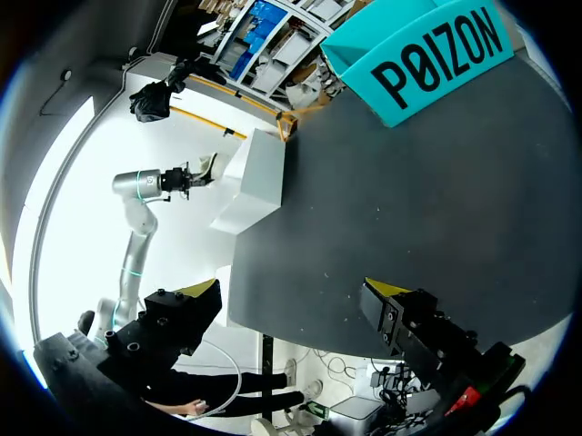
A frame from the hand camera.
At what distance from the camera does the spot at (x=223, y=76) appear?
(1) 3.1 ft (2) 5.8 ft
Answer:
(2) 5.8 ft
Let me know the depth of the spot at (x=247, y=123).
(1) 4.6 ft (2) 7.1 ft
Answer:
(2) 7.1 ft
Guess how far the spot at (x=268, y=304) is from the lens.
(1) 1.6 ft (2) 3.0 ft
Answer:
(1) 1.6 ft
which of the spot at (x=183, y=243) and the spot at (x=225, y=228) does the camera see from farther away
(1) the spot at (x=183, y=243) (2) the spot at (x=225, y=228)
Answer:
(1) the spot at (x=183, y=243)
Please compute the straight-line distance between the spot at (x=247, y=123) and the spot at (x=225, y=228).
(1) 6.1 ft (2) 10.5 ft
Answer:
(1) 6.1 ft
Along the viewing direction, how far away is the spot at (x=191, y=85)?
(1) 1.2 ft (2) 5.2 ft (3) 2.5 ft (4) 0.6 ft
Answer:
(2) 5.2 ft
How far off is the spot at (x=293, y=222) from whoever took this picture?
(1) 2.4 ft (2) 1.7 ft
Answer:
(2) 1.7 ft
